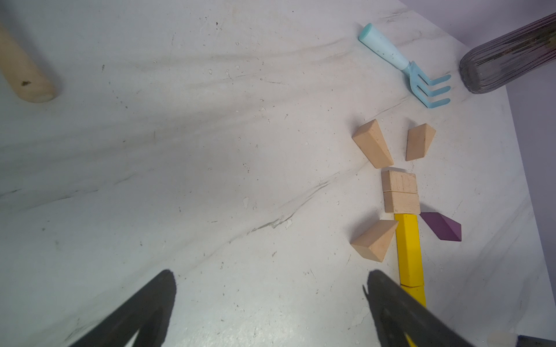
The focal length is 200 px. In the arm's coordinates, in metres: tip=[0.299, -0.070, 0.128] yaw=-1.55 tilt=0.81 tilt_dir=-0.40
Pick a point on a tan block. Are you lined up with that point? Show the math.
Tan block: pixel (371, 245)
Spot straight below the gripper: (229, 252)
Offset right in the picture ≈ 0.165 m
Offset up in the picture ≈ 0.003 m
Picture right, in the arm's axes = (cos(yaw), sin(yaw)) = (cos(-1.55), sin(-1.55)) = (0.021, -1.000)
Picture up, in the arm's axes = (-sin(yaw), cos(yaw)) = (1.000, 0.021)
Move = offset right × picture right + offset up × picture up = 0.165 × (0.021, -1.000) + 0.003 × (1.000, 0.021) = (0.006, -0.165) m
Target = tip + move = (0.299, -0.070) + (0.006, -0.165) = (0.305, -0.235) m
Length of the move = √(0.006² + (-0.165)²) = 0.165 m
Lined up (within 0.02 m)? 0.165 ≥ 0.02, so no
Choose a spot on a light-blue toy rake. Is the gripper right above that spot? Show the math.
Light-blue toy rake: pixel (371, 36)
Spot straight below the gripper: (229, 252)
Offset right in the picture ≈ 0.210 m
Offset up in the picture ≈ 0.306 m
Picture right, in the arm's axes = (cos(yaw), sin(yaw)) = (cos(-1.55), sin(-1.55)) = (0.021, -1.000)
Picture up, in the arm's axes = (-sin(yaw), cos(yaw)) = (1.000, 0.021)
Move = offset right × picture right + offset up × picture up = 0.210 × (0.021, -1.000) + 0.306 × (1.000, 0.021) = (0.310, -0.204) m
Target = tip + move = (0.299, -0.070) + (0.310, -0.204) = (0.609, -0.274) m
Length of the move = √(0.310² + (-0.204)²) = 0.371 m
Lined up (within 0.02 m)? 0.371 ≥ 0.02, so no
